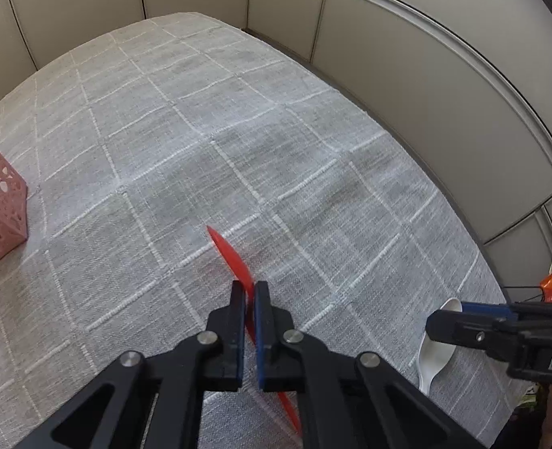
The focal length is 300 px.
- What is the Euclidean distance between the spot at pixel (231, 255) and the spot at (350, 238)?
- 7.3 cm.
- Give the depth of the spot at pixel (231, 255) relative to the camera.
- 12.9 cm.
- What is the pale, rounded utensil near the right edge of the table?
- a white spoon
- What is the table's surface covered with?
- a grey checked tablecloth
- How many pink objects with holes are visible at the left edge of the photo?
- One
